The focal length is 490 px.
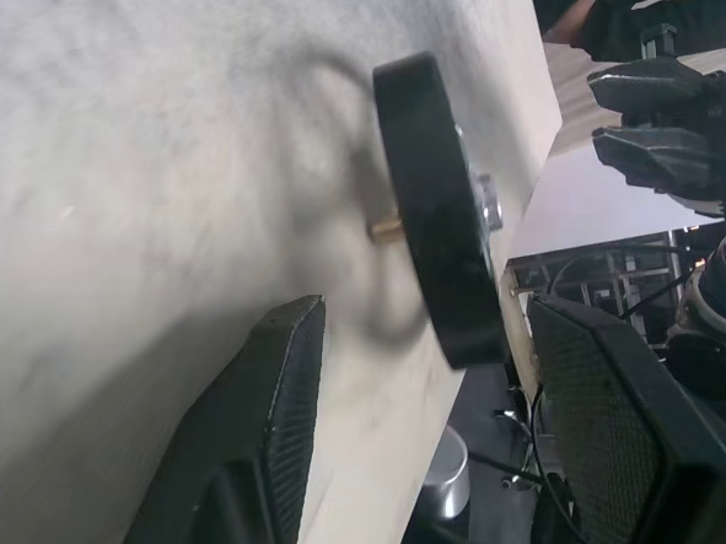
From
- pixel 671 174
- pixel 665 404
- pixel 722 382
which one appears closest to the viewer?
pixel 665 404

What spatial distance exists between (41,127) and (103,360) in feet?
0.109

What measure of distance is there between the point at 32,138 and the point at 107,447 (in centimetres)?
4.3

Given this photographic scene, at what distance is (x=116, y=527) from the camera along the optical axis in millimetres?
66

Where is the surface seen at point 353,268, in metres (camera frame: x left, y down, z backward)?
(0.002, -0.001, -0.124)

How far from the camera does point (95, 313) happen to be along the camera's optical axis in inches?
2.70

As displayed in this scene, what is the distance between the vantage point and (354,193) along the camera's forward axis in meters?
0.130

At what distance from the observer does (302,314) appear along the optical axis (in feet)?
0.306

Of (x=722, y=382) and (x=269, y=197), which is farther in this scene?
(x=722, y=382)

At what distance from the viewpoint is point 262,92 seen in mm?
106

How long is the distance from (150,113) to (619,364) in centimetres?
8.3

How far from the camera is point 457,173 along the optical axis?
90 mm

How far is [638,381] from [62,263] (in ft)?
0.265

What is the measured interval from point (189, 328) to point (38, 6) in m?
0.051

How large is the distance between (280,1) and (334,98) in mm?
26

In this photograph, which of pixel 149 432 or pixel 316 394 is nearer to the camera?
pixel 149 432

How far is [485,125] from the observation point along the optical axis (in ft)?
0.844

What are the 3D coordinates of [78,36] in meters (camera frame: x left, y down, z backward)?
(0.042, -0.035, -0.072)

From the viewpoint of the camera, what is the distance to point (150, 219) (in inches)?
3.06

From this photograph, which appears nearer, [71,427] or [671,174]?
[71,427]

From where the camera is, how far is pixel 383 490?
0.121 meters

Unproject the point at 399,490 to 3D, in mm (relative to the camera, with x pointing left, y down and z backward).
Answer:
(-10, 58, -127)

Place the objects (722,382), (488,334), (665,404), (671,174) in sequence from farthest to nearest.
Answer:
(722,382) → (671,174) → (488,334) → (665,404)
